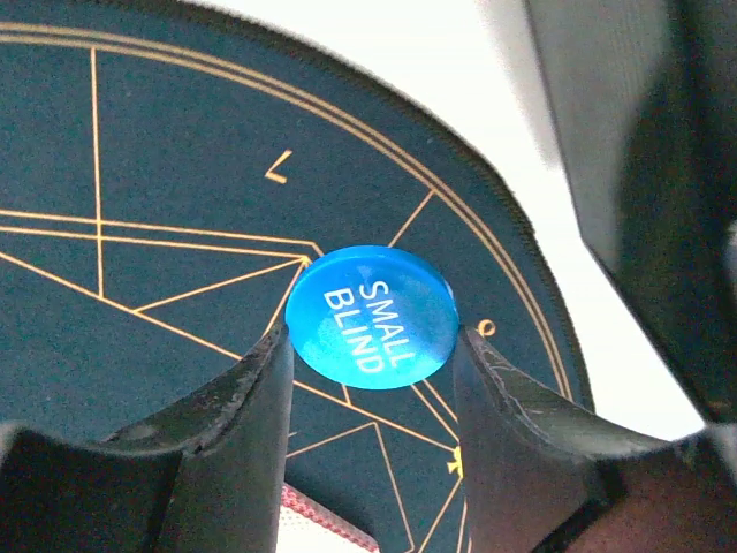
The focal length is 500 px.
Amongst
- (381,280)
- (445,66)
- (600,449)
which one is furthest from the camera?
(445,66)

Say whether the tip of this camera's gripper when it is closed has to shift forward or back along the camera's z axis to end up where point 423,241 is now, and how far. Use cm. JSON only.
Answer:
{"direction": "forward", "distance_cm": 11.8}

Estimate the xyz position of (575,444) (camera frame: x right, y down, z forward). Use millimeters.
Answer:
(27, 22, 64)

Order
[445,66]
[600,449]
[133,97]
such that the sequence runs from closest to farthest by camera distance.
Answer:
1. [600,449]
2. [133,97]
3. [445,66]

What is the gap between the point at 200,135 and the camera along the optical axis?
232mm

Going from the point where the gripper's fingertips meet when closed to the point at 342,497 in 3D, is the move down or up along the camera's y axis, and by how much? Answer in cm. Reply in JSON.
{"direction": "down", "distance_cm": 10.6}

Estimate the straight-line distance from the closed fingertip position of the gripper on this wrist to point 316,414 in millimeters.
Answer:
133

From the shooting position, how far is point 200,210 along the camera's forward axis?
0.777ft

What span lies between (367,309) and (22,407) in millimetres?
189

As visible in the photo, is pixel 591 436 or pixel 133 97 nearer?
pixel 591 436

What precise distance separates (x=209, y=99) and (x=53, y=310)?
0.119 meters

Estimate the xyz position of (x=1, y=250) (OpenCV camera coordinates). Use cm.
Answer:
(-15.9, -1.1, 21.8)

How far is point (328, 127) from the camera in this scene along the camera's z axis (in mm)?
247

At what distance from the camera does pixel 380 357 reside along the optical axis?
146 millimetres

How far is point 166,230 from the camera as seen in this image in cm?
23.4

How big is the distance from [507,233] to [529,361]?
0.079 m

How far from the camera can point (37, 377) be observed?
0.229m

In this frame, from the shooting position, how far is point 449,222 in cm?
26.9

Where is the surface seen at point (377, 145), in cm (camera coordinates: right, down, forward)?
(0.5, -6.7, 25.4)

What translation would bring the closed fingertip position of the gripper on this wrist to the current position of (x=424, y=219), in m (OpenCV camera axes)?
(0.027, -0.049, 0.116)

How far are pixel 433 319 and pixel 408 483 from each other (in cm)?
18.4

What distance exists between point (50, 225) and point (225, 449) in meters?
0.198

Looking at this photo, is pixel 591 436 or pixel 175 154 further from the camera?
pixel 175 154

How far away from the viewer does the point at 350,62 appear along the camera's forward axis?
0.810 ft

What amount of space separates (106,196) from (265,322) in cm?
9.2

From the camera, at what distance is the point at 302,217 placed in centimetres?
24.9

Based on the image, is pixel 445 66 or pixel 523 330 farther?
pixel 523 330
